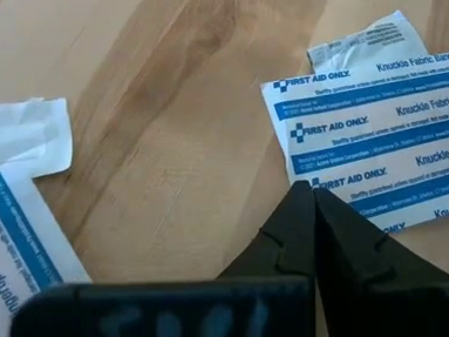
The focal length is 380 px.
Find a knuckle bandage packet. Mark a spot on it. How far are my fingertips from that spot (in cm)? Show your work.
Where the fingertips would meet: at (316, 203), depth ≈ 11.0 cm
Knuckle bandage packet: at (407, 136), depth ≈ 12.4 cm
Ahead = object depth − fingertip depth = 12.4 − 11.0 = 1.4 cm
Right of the fingertips ≈ 3.1 cm
Down from the fingertips ≈ -1.9 cm
Total distance = √(ahead² + right² + down²) = √(1.4² + 3.1² + (-1.9)²) = 3.9 cm
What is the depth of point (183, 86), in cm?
11.0
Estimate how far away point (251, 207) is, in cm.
10.3
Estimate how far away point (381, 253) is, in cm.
6.8
